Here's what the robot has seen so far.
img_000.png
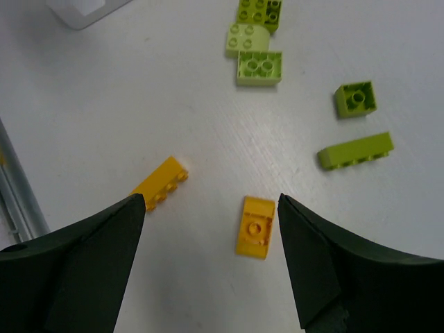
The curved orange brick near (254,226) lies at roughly 280 mm from the camera.
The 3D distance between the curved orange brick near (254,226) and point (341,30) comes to 246 mm.
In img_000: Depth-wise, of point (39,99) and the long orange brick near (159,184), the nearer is the long orange brick near (159,184).
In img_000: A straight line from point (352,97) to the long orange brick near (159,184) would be 219 mm long.
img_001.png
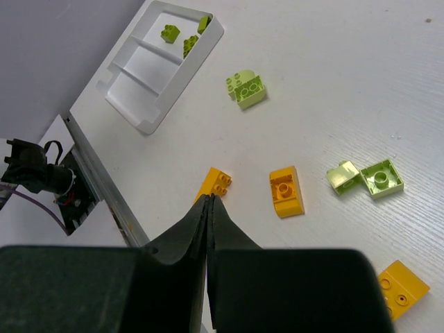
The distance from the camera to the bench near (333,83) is 372 mm.
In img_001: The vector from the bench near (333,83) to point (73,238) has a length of 579 mm.
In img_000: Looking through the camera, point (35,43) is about 334 mm away.
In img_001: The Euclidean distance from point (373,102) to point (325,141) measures 73 mm.
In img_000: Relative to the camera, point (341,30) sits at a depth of 311 mm.
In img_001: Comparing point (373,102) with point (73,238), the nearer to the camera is point (373,102).
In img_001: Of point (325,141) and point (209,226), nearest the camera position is point (209,226).
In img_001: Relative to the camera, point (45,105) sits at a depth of 799 mm.
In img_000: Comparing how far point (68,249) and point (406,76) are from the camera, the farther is point (406,76).
